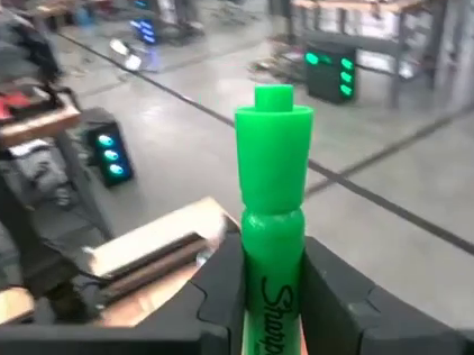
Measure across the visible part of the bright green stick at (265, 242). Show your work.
True size ≈ 1.7 cm
Opposite edges: (242, 242), (304, 242)
Apparent size = 304 - 242 = 62 px
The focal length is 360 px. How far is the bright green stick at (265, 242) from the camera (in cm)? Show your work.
Distance = focal length * true size / apparent size = 360 * 1.7 / 62 = 9.9 cm
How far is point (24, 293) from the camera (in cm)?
77.5
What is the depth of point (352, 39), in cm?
345.2
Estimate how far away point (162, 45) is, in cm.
594.2
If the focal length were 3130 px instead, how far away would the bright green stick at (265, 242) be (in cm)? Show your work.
Distance = focal length * true size / apparent size = 3130 * 1.7 / 62 = 85.8 cm
